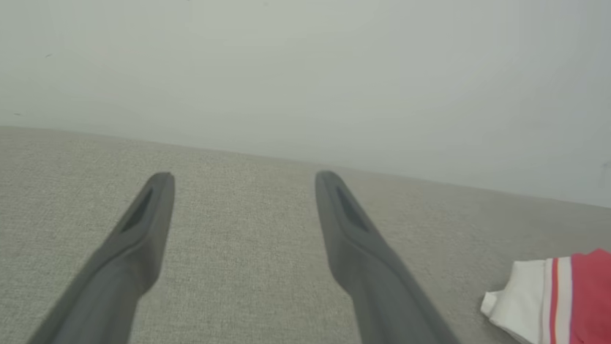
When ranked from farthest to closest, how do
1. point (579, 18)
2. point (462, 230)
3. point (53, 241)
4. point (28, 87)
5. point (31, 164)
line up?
1. point (579, 18)
2. point (28, 87)
3. point (462, 230)
4. point (31, 164)
5. point (53, 241)

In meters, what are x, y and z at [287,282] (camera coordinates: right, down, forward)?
(-0.015, 0.085, 0.278)

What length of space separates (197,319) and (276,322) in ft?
0.175

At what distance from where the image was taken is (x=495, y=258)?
376mm

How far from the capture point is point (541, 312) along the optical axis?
0.904 ft

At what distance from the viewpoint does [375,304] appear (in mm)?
70

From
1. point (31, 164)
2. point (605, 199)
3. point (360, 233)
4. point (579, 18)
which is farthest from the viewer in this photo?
point (605, 199)

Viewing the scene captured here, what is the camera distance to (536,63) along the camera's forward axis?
63.0 cm

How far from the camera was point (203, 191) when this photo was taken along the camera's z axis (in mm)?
355

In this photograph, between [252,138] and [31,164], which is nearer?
[31,164]

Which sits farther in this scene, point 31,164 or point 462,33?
point 462,33

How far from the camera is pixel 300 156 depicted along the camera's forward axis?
64.8cm

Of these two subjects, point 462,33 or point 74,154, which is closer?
point 74,154

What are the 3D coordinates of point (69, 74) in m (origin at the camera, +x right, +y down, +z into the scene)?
(-0.376, -0.156, 0.514)

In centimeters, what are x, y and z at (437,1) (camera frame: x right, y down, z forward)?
(19.7, -25.9, 55.5)

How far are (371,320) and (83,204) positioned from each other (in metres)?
0.304

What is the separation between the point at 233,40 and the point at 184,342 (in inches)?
17.45

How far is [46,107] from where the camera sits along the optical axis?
1.752ft

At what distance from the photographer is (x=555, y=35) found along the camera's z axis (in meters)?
0.612

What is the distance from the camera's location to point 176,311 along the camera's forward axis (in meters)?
0.232

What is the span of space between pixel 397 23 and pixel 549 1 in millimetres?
243

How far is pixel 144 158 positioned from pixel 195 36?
9.12 inches

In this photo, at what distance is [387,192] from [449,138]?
288 mm
